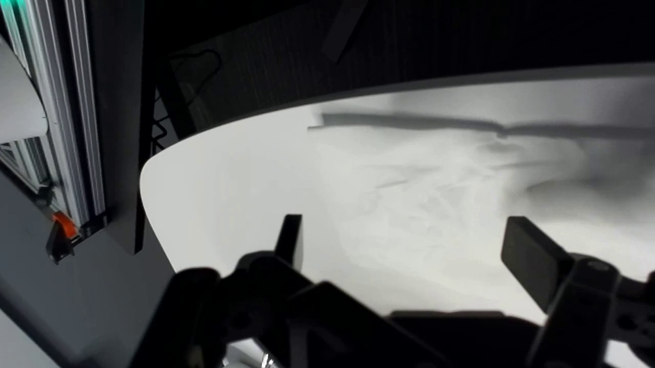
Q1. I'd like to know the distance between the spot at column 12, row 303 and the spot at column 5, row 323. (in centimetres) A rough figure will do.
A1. 11 cm

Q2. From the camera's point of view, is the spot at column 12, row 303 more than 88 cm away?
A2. yes

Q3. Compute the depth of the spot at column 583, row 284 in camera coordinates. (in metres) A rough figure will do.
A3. 0.10 m

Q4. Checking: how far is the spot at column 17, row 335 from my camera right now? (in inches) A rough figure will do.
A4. 66 in

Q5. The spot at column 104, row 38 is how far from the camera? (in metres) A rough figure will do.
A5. 0.28 m

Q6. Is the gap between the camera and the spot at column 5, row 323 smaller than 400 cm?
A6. yes

